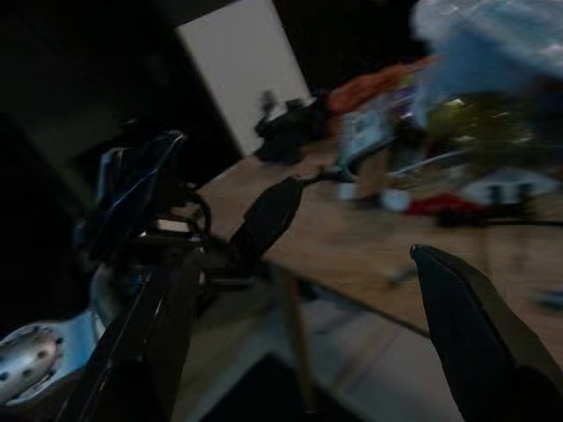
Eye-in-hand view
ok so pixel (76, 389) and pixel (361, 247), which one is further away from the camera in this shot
pixel (361, 247)

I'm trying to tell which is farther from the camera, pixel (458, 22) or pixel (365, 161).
pixel (365, 161)

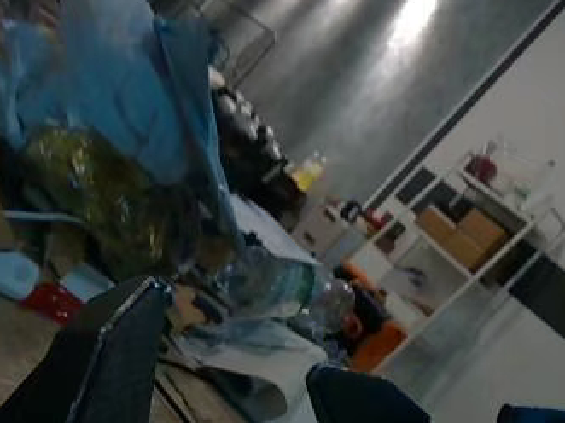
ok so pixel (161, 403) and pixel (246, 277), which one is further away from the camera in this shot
pixel (246, 277)

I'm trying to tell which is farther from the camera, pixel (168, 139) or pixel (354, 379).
pixel (168, 139)

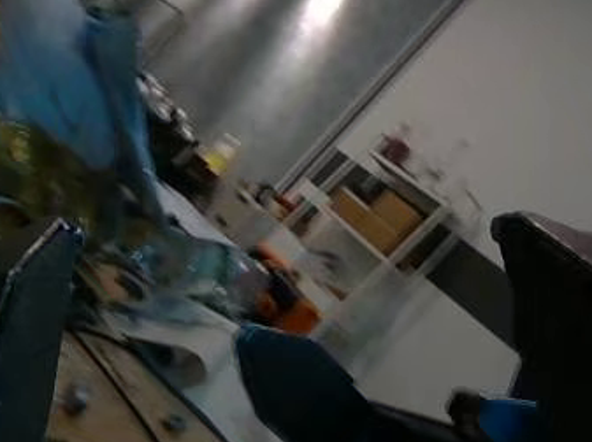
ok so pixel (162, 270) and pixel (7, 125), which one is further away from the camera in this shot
pixel (162, 270)

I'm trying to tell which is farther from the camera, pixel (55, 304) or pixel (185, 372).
pixel (185, 372)

